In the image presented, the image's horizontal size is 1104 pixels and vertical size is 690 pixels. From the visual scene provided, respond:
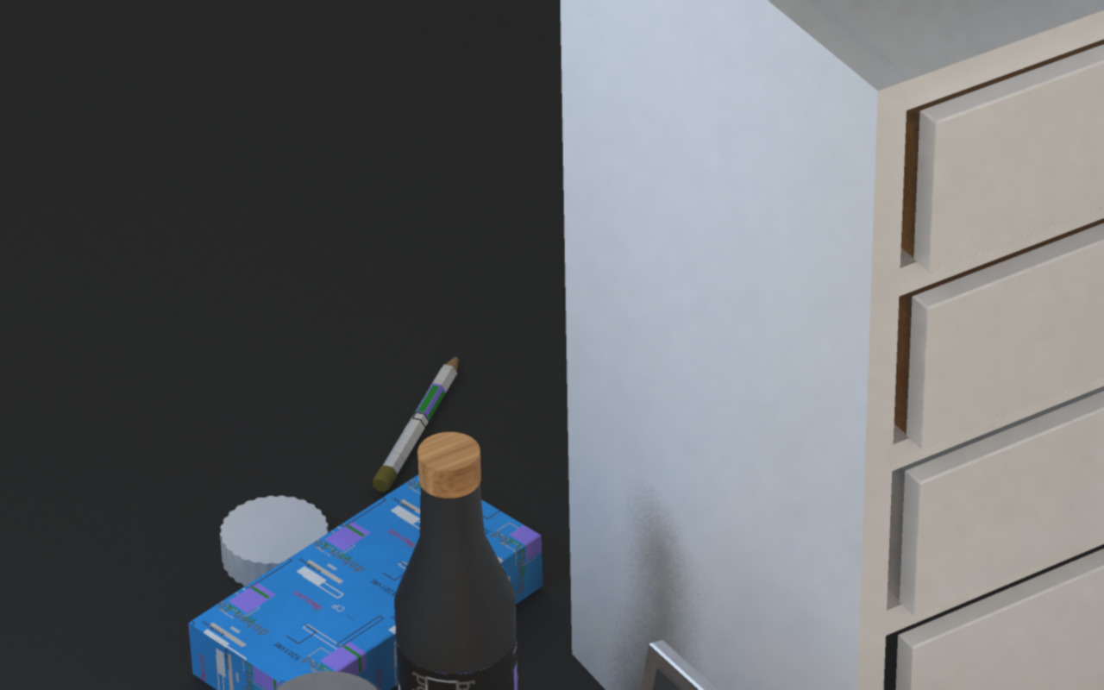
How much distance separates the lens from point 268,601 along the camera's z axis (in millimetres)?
2292

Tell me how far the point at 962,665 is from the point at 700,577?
0.16 m

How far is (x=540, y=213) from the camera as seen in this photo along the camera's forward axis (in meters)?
2.64

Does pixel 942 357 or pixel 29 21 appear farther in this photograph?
pixel 29 21

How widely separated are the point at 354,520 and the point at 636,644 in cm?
19.8

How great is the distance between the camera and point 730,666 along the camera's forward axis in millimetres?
2141

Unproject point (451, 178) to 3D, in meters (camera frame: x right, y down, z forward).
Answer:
(-0.062, -0.103, 2.671)

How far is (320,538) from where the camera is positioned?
233.3 centimetres

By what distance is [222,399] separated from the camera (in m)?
2.50

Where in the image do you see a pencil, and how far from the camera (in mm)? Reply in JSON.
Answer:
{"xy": [415, 426], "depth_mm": 2456}

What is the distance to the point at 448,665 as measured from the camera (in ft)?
6.96

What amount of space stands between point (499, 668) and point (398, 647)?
51mm

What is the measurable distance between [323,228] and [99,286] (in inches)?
5.65

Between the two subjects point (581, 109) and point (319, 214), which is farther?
point (319, 214)

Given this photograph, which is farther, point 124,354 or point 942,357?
point 124,354

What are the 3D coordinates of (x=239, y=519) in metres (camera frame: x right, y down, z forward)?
(-0.172, 0.096, 2.376)

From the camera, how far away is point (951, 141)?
184.9 centimetres

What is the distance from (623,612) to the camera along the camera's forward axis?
2235 mm

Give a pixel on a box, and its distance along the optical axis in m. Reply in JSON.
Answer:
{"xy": [338, 600], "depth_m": 2.292}
